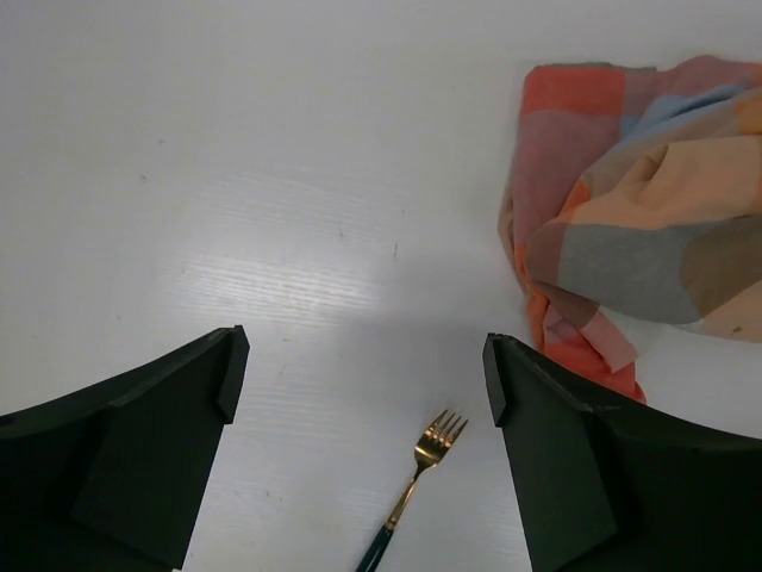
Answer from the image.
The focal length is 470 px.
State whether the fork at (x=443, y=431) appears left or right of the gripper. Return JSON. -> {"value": "right"}
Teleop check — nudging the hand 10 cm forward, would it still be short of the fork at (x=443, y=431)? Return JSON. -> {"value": false}
